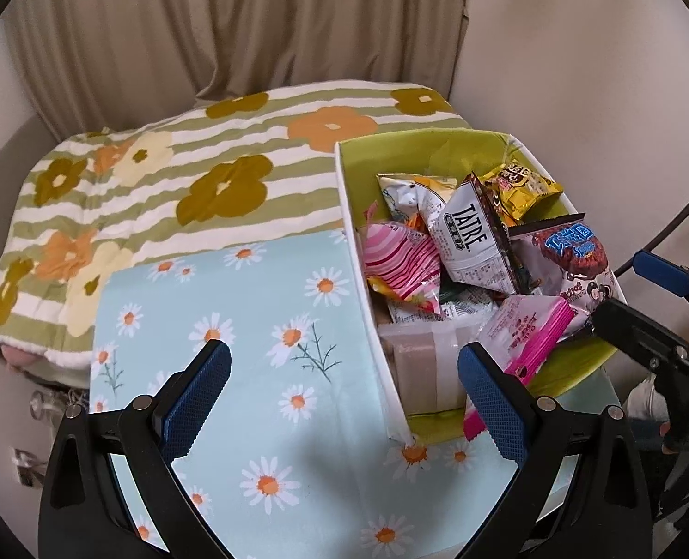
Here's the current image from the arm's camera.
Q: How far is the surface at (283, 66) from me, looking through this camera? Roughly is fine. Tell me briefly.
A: 1.02 m, roughly.
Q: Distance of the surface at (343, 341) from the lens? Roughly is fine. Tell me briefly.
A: Close to 0.31 m.
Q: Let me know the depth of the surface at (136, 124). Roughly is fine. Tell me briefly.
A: Close to 1.04 m.
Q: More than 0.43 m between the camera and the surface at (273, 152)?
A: yes
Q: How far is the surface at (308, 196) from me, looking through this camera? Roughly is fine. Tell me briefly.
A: Maybe 0.68 m.
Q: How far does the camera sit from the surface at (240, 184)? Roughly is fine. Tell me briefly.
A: 0.70 m or so.
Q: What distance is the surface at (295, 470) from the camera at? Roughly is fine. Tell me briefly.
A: Roughly 0.24 m from the viewpoint.
